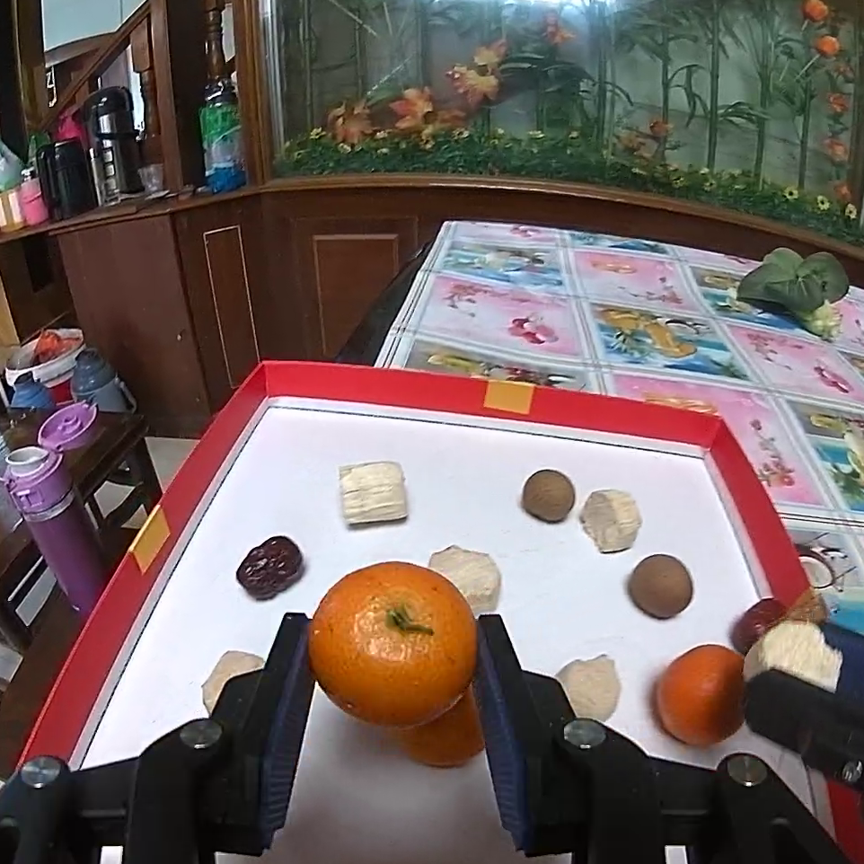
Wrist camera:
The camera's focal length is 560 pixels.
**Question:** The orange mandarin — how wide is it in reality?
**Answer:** 3.2cm

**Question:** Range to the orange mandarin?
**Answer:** 9.8cm

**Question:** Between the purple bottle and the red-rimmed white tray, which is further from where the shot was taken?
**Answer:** the purple bottle

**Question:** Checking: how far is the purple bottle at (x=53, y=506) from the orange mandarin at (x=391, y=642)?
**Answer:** 44.2cm

